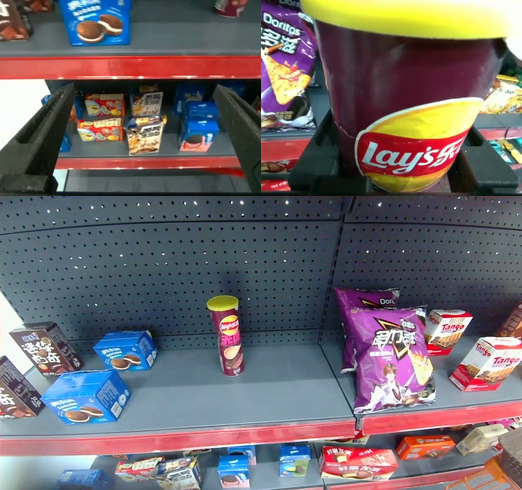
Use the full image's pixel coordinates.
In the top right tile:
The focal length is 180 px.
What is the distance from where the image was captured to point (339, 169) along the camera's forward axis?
77mm

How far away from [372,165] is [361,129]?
18 millimetres

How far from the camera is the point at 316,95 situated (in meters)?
0.402

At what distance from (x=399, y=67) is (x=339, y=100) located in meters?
0.027

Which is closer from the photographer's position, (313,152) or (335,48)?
(335,48)

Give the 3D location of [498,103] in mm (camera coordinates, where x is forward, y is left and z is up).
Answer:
(613, -355, -18)

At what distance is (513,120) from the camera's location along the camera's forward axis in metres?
0.681

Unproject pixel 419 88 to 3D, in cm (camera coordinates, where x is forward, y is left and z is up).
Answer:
(5.0, -0.8, 0.3)

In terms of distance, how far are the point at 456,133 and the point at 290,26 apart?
1.083ft

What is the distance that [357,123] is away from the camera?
0.061m

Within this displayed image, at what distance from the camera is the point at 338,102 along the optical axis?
6.2 cm

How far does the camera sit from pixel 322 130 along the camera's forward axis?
9.0cm

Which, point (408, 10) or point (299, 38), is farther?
point (299, 38)

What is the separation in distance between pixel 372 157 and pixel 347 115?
20mm

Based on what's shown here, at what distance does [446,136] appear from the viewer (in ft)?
0.210

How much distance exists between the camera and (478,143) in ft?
0.297

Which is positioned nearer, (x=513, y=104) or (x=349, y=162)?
(x=349, y=162)
